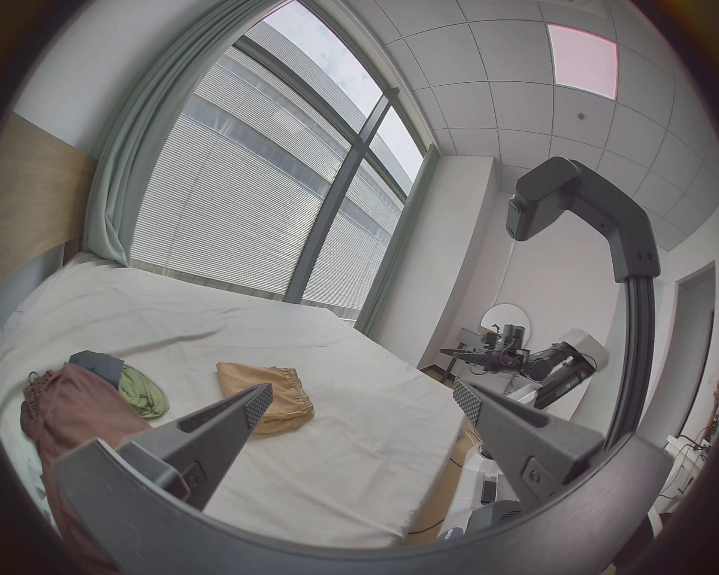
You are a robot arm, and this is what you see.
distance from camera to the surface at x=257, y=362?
I'd estimate 63.2 centimetres.
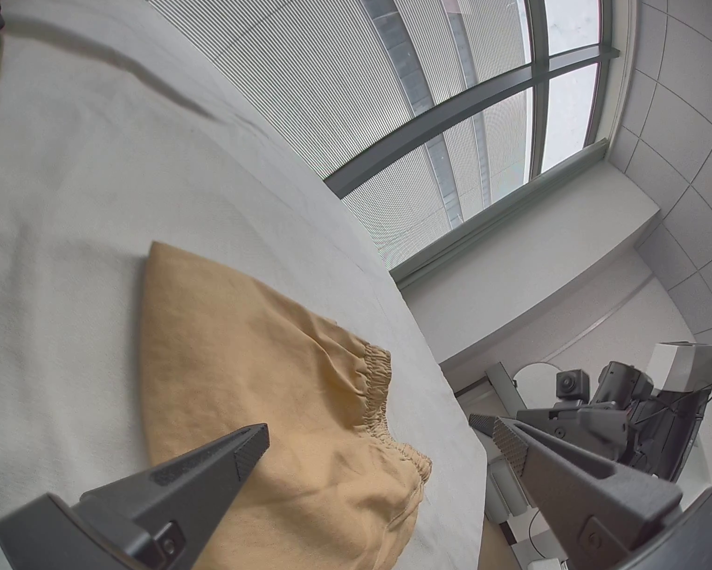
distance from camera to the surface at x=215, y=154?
I'd estimate 31.8 centimetres.
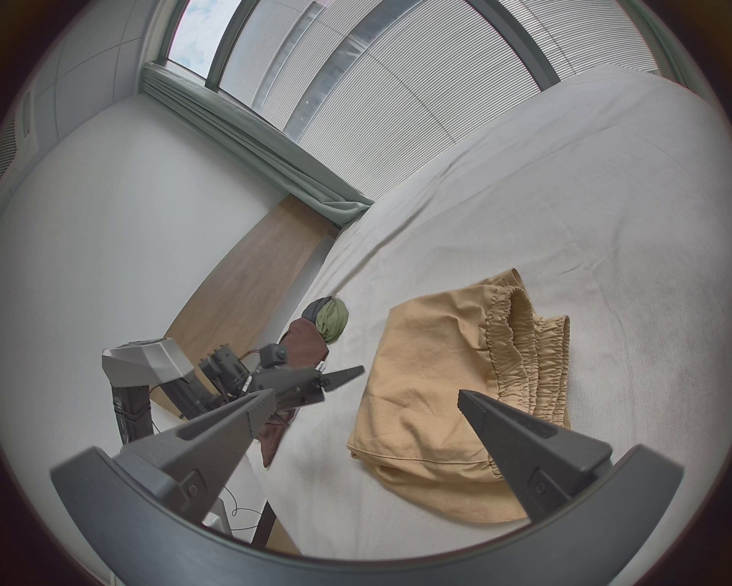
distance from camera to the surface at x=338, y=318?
I'd estimate 51.9 centimetres.
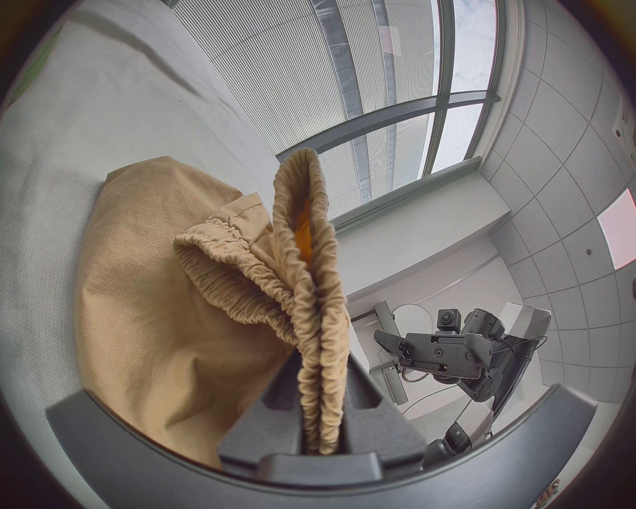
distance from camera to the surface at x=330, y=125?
I'd estimate 113.1 centimetres.
